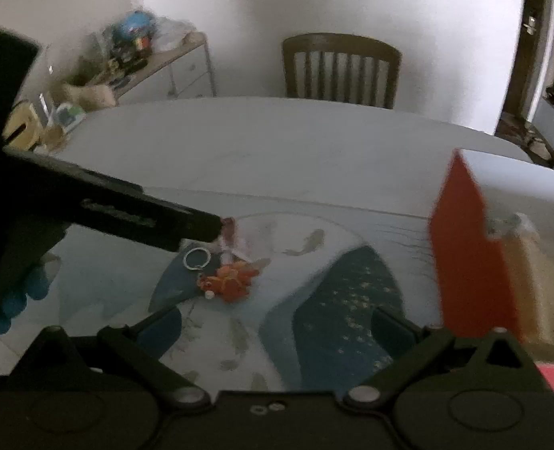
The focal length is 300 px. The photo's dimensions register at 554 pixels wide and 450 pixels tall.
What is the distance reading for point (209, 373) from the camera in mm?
226

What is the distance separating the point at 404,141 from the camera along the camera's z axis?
450 mm

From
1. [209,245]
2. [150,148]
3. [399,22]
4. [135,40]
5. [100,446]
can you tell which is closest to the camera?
[100,446]

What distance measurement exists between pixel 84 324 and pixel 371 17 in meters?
1.225

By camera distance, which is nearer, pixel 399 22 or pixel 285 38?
pixel 399 22

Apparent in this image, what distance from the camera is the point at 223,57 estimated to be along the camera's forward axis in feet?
3.747

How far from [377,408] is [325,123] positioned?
50.0 cm

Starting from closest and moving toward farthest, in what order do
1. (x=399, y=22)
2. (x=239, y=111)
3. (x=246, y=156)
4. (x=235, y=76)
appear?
(x=246, y=156) < (x=239, y=111) < (x=399, y=22) < (x=235, y=76)

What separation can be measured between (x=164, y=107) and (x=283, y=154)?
360 mm

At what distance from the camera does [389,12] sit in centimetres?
84.8

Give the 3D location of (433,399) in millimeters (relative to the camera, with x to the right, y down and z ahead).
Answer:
(33, 36, 48)

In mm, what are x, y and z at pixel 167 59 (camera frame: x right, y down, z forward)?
(-386, -593, 896)

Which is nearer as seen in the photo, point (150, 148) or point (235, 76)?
point (150, 148)

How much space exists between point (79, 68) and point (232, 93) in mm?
705

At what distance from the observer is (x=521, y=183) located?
0.246 meters

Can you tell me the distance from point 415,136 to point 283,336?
40.4 cm

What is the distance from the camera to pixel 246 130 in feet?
1.630

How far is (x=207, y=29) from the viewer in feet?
3.459

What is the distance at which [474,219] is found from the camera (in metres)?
0.205

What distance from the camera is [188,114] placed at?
56.9cm

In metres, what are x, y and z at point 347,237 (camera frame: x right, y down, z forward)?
(0.076, 0.013, 0.320)

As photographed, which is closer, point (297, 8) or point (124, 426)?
point (124, 426)

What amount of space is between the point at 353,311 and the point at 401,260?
81 millimetres
